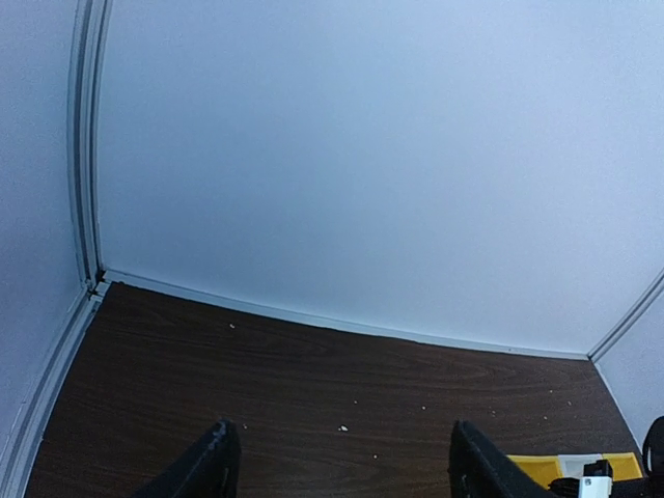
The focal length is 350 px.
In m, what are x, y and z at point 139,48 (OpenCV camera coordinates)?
(-0.231, -0.242, 0.305)

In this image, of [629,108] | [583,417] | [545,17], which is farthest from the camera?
[583,417]

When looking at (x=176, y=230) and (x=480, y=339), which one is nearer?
(x=176, y=230)

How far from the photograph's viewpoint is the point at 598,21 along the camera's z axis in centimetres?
31.0

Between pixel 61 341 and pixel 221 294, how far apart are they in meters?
0.26

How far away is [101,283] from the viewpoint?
45.9 centimetres

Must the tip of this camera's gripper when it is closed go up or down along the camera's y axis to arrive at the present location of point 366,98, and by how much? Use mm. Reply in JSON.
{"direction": "up", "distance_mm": 241}

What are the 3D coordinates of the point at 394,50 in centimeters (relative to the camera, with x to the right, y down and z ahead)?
(6.1, -23.7, 34.4)

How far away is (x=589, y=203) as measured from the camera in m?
0.49

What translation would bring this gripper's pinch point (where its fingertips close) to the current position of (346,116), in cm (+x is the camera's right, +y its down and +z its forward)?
(0.5, -22.1, 29.6)

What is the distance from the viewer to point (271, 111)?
376 mm

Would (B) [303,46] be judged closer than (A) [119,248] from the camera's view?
Yes

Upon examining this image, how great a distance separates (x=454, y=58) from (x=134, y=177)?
433 millimetres

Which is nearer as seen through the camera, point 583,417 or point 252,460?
point 252,460

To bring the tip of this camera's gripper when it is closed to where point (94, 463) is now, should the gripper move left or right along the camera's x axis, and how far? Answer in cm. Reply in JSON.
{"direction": "left", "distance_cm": 26.1}

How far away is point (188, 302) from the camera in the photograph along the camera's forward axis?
1.601 ft

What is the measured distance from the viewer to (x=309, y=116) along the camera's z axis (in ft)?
1.26

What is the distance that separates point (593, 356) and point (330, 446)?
32.20 inches

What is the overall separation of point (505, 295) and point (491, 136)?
0.31 meters

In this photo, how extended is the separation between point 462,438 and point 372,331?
50.6 centimetres

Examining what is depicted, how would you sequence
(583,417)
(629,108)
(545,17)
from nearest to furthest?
1. (545,17)
2. (629,108)
3. (583,417)

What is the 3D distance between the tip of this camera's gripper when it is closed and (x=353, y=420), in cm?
37.6

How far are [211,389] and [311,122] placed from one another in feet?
1.14

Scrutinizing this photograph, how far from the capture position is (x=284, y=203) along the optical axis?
0.45 metres

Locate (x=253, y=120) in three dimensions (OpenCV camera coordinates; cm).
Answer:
(-10.3, -16.3, 38.1)

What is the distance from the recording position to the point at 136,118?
1.165 feet

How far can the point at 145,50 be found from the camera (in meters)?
0.31
